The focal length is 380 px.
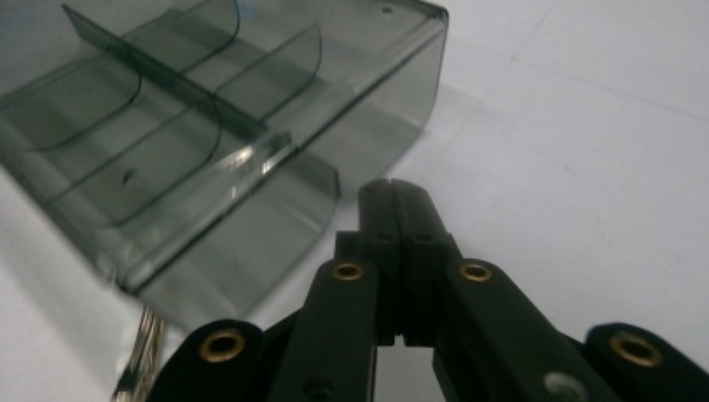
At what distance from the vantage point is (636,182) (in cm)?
14.1

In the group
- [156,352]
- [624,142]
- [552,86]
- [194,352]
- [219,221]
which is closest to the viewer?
[194,352]

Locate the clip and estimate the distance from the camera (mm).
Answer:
(140, 359), 115 mm

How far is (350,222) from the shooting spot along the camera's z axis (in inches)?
5.28

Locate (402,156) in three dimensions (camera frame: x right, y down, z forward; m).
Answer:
(0.020, -0.018, 0.155)

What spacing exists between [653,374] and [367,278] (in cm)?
4.4

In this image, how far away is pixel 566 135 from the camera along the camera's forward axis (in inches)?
6.17

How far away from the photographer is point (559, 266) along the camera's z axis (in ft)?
0.406

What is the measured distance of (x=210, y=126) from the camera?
166 millimetres

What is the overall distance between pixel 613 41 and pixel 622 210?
4.25 inches

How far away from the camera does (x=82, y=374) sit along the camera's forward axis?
0.370ft

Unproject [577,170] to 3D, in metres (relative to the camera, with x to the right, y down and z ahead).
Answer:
(0.087, -0.012, 0.146)

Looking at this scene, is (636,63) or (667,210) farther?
(636,63)

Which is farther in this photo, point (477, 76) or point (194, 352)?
point (477, 76)

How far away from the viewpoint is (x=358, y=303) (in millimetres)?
63

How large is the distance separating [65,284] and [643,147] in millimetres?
223

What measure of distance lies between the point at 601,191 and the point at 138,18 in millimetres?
256

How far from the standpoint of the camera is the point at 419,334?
7.8 cm
